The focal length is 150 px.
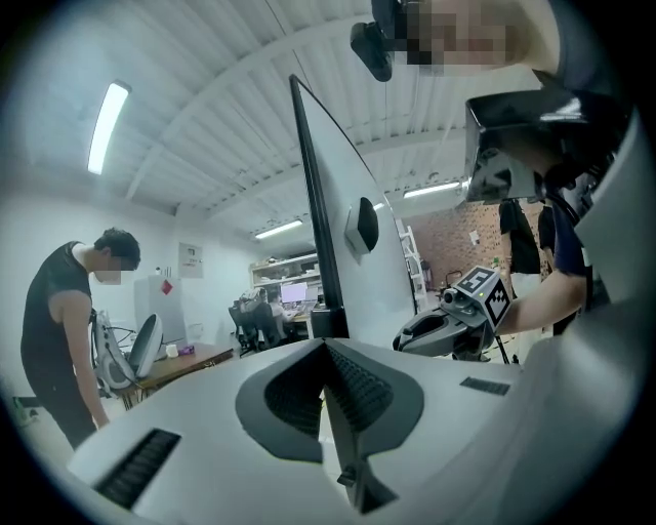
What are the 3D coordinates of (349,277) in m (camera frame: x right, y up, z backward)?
(0.031, -0.025, -0.198)

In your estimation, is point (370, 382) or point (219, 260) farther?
point (219, 260)

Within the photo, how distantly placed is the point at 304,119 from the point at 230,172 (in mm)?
2483

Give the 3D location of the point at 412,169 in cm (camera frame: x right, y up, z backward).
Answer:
(168.6, 171.1, -251.7)

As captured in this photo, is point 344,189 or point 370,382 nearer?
point 370,382

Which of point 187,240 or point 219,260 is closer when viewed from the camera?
point 187,240

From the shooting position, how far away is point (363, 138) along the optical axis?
1761mm

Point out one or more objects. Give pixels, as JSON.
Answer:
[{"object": "ceiling strip light", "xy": [107, 125]}]

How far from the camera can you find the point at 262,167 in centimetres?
205.5

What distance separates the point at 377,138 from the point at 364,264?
2.342 metres

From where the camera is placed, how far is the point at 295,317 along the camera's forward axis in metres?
2.576

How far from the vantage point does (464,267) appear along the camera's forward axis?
328.9cm

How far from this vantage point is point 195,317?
226.7 cm

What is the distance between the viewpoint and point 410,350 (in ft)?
0.572

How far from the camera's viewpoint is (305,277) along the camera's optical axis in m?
3.624

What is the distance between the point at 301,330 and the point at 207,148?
3176 millimetres

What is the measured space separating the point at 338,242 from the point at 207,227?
3760 millimetres

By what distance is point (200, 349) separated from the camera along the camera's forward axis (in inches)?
40.15
